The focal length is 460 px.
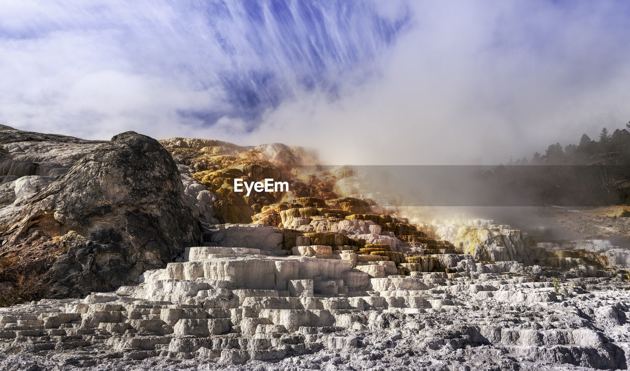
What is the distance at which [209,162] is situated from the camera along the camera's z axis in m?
50.2

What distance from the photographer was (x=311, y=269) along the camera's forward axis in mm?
15891

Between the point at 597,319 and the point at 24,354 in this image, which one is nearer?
the point at 24,354

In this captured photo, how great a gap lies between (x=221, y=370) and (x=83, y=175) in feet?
42.0

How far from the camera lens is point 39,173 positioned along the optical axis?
2902 centimetres

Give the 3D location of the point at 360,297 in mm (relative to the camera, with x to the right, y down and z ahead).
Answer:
(1268, 3166, 12906)

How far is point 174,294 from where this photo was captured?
12578mm

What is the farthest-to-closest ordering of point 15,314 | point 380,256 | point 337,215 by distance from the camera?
1. point 337,215
2. point 380,256
3. point 15,314

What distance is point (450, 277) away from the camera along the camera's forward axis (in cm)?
1892

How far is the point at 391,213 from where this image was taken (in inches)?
1551

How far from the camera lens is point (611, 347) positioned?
9.36m

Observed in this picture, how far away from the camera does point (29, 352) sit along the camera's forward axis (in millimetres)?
8766

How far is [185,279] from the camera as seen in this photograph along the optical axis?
47.3ft

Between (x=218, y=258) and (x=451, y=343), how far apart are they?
839cm

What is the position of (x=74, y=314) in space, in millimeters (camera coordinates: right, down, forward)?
(-5644, 3027, 10742)

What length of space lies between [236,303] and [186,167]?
36.4 meters

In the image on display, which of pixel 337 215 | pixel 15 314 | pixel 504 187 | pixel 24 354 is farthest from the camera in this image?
pixel 504 187

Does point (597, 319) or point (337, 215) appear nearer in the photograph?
point (597, 319)

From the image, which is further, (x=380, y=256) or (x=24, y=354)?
(x=380, y=256)

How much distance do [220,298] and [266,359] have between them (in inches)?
142

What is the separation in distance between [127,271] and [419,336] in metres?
11.3

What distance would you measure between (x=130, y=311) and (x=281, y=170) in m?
44.7

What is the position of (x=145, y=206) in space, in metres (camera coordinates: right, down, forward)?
(-6.81, 0.84, 18.42)
